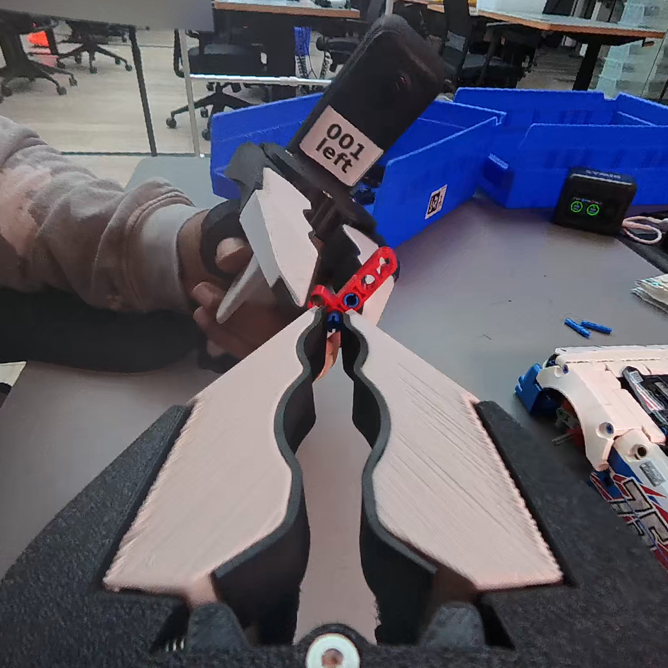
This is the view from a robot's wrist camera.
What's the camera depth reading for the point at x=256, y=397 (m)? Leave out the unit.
0.096

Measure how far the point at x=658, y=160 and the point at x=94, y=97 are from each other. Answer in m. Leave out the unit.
4.479

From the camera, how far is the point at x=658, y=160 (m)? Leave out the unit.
0.602

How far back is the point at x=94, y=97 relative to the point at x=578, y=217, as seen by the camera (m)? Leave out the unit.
3.445

